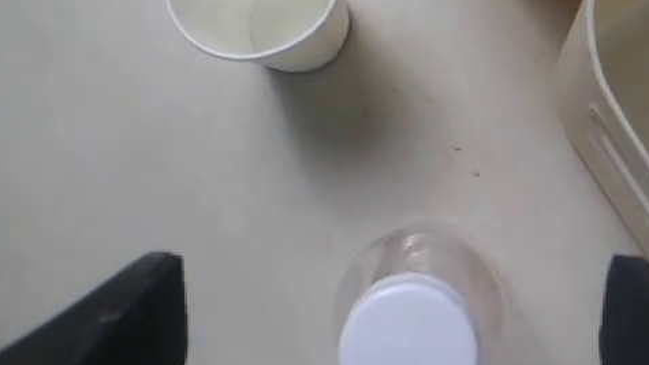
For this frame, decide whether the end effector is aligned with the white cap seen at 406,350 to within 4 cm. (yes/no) No.
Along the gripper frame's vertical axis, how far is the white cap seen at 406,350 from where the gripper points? Down 5.1 cm.
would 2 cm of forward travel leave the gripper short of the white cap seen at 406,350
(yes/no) Yes.
